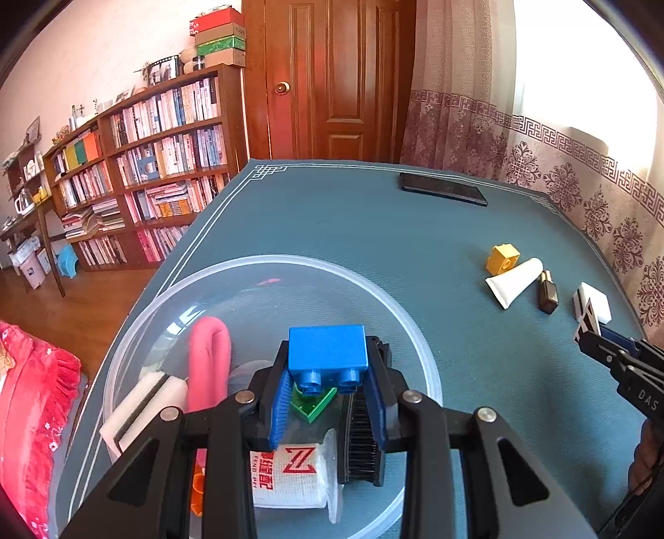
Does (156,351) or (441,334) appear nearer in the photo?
(156,351)

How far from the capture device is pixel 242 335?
19.2 centimetres

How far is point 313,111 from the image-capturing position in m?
1.03

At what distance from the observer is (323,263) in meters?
0.21

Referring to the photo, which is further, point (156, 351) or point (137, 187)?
point (137, 187)

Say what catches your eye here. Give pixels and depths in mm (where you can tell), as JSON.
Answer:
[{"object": "green brick", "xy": [314, 404], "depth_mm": 134}, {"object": "clear plastic bowl", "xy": [394, 311]}, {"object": "white sponge", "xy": [139, 411], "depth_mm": 97}, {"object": "black brush", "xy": [360, 446], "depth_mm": 120}, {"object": "blue brick", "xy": [327, 351], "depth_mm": 100}]

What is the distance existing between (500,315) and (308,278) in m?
0.19

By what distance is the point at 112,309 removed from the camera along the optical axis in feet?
3.74

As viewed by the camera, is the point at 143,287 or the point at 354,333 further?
the point at 143,287

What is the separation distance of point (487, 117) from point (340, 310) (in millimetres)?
792

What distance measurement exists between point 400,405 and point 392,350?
9.5cm

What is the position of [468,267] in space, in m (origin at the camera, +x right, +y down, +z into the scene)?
(0.161, -0.018, 0.258)

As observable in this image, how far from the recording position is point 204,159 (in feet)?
3.44

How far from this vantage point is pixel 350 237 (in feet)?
0.98

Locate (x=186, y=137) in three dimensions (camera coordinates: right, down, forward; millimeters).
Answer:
(-690, -718, 956)

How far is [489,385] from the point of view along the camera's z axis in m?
0.16

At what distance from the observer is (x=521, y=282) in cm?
21.7

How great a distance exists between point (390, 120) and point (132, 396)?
1.37 metres
